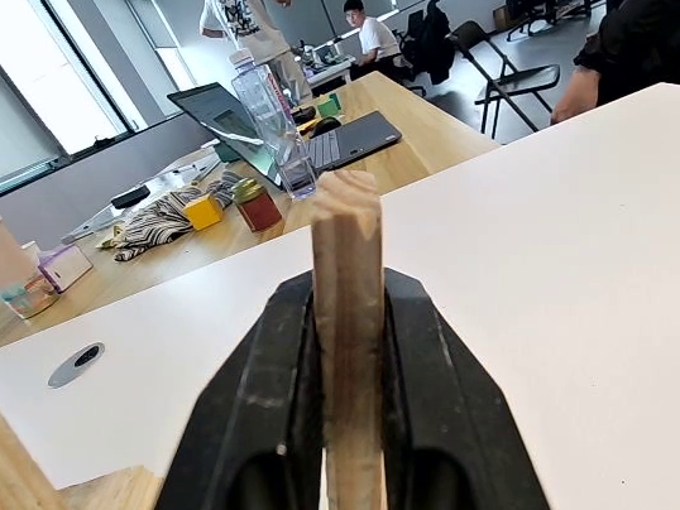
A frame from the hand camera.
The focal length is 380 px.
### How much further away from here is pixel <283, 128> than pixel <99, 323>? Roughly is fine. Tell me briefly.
I'd say 138 millimetres.

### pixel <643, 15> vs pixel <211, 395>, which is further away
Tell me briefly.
Pixel <643, 15>, by depth.

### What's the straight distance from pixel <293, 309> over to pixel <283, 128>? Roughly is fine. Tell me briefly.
Looks like 569 millimetres.

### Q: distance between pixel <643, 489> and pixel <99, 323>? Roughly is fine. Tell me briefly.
About 517 millimetres, straight-line.

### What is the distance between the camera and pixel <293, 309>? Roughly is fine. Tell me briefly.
75 millimetres, roughly.

